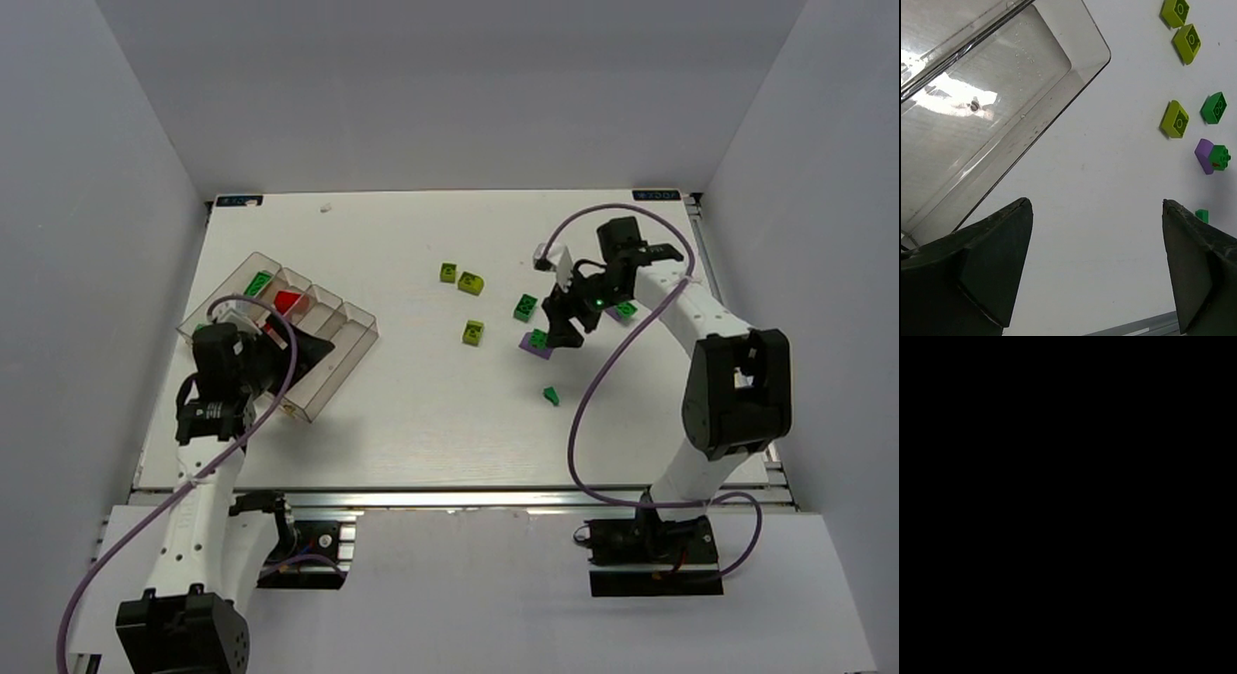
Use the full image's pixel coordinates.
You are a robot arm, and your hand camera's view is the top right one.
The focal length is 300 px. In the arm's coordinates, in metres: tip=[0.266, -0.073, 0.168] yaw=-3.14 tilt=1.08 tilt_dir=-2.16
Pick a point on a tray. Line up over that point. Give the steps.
Tray: pixel (984, 101)
Going straight down, the gripper lands at: (980, 184)
Offset right in the image ≈ 0.010 m
Offset up in the image ≈ 0.072 m
Image right, in the arm's axes = (cos(yaw), sin(yaw)) = (cos(-3.14), sin(-3.14)) = (-1.000, -0.002)
Image up, in the arm's axes = (-sin(yaw), cos(yaw)) = (0.002, -1.000)
Move = offset right × image right + offset up × image up = 0.010 × (-1.000, -0.002) + 0.072 × (0.002, -1.000) = (-0.010, -0.072) m
New position = tip + move = (0.266, -0.073) + (-0.010, -0.072) = (0.256, -0.145) m
Length of the move = √((-0.010)² + (-0.072)²) = 0.073 m
Lined up before the move (within 0.02 m)? 0.073 ≥ 0.02, so no
